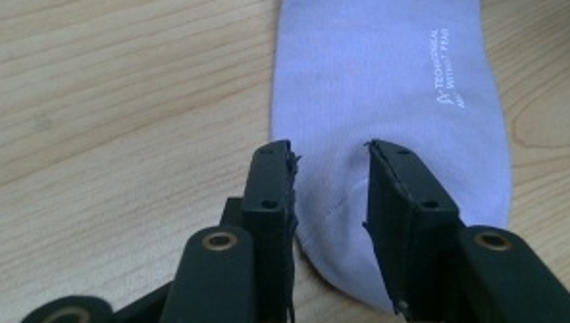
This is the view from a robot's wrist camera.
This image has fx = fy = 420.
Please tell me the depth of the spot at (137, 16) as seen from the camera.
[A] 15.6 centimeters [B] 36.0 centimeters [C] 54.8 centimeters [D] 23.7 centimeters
A
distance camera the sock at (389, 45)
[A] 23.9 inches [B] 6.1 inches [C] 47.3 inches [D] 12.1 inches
B
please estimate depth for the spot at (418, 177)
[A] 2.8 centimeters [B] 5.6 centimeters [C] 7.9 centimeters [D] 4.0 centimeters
C
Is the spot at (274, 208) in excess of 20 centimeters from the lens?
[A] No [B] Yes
A
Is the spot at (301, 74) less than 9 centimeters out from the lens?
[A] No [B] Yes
A
